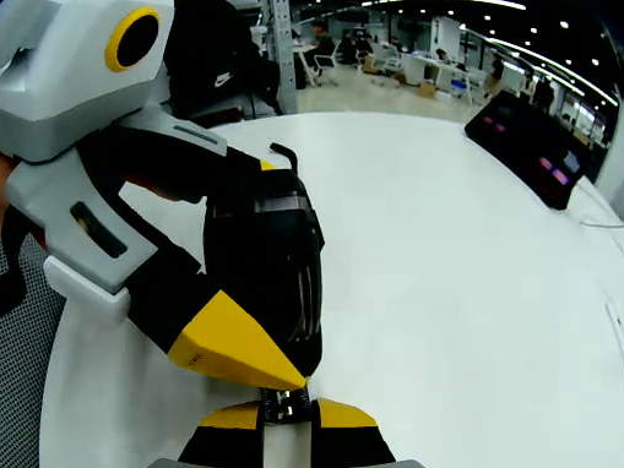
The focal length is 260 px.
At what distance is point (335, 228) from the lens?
0.665 ft

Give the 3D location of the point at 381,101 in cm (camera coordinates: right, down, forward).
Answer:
(84.7, -160.3, 273.8)

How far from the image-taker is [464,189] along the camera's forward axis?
0.26m

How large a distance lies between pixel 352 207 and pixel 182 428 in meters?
0.20

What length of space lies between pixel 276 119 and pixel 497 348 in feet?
1.35

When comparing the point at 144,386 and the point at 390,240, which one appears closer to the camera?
the point at 144,386

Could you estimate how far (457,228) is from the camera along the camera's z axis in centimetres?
20.8

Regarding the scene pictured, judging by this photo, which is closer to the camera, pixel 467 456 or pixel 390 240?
pixel 467 456

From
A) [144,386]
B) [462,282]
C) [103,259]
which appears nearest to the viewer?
[103,259]

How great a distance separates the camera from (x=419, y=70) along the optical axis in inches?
128.72

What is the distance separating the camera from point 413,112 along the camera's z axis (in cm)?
253.9

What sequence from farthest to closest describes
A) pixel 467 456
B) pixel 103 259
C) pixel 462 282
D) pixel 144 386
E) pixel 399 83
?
pixel 399 83, pixel 462 282, pixel 144 386, pixel 467 456, pixel 103 259

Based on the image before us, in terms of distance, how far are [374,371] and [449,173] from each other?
0.25 meters

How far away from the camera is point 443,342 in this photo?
0.448ft

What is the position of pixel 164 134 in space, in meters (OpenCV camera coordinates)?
(-0.076, -0.056, 0.116)

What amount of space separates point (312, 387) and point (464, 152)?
1.216 ft

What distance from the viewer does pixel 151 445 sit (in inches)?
3.45

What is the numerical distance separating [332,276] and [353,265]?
18 millimetres

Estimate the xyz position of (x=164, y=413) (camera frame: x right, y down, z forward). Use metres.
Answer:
(-0.083, 0.100, 0.104)

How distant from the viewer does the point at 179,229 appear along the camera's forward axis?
219 millimetres

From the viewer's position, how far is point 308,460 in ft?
0.30

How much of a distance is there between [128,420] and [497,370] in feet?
0.77

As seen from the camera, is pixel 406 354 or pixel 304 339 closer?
pixel 304 339
